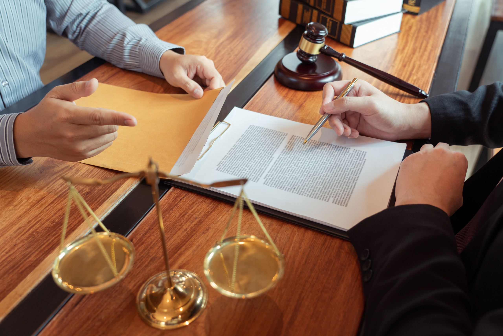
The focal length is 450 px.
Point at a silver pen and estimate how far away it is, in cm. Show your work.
Pixel: (327, 115)
Edges: (304, 143), (356, 78)
Span in the image = sqrt((356 - 304)**2 + (143 - 78)**2) = 83 px
Actual span ~ 12.9 cm
Distance from the camera = focal length * actual span / span in the image = 450 * 12.9 / 83 = 69.9 cm
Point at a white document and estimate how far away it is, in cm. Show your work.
Pixel: (302, 168)
Edges: (206, 146), (393, 184)
Span in the image = sqrt((393 - 206)**2 + (184 - 146)**2) = 191 px
Actual span ~ 26.9 cm
Distance from the camera = focal length * actual span / span in the image = 450 * 26.9 / 191 = 63.4 cm
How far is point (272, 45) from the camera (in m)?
0.96
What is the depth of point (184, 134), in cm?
69.2
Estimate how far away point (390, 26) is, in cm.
99.4
